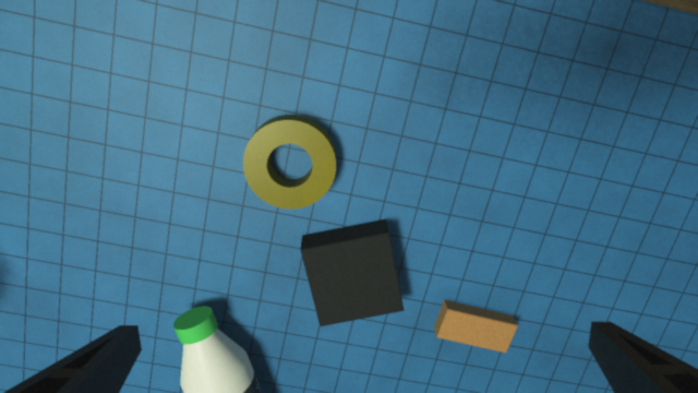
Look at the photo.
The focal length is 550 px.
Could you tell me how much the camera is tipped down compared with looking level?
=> 70 degrees.
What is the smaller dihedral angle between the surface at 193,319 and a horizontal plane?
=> 90 degrees.
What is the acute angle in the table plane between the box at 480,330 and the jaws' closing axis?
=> 17 degrees.
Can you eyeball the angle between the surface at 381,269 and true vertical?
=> 90 degrees.
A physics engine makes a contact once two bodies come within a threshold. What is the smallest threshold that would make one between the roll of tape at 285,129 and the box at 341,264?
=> 1 inch.
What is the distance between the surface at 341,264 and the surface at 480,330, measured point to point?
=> 5 inches.
